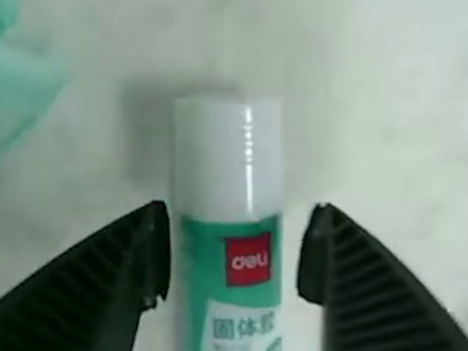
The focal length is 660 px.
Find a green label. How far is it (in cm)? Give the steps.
Pixel: (230, 259)
Edges: (185, 345), (281, 344)
Apparent span = sqrt((281 - 185)**2 + (345 - 344)**2) = 96 px
Real span ~ 2.2 cm
Distance from the camera = focal length * real span / apparent span = 660 * 2.2 / 96 = 15.1 cm
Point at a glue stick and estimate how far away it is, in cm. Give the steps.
Pixel: (227, 139)
Edges: (183, 286), (280, 285)
Apparent span = sqrt((280 - 183)**2 + (286 - 285)**2) = 97 px
Real span ~ 2.1 cm
Distance from the camera = focal length * real span / apparent span = 660 * 2.1 / 97 = 14.3 cm
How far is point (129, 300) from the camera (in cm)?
11.8
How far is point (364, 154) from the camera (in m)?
0.17
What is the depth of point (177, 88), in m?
0.17
